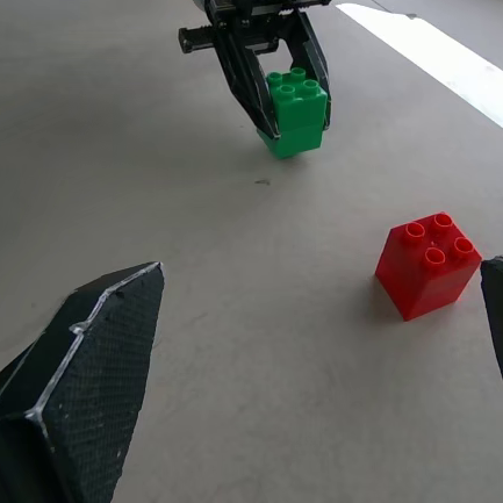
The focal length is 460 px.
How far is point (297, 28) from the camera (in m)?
0.277
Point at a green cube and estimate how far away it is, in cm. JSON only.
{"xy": [300, 99], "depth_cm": 25.0}
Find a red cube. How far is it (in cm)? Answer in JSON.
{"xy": [429, 259], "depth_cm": 19.6}
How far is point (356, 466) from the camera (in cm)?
17.3
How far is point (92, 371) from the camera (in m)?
0.067
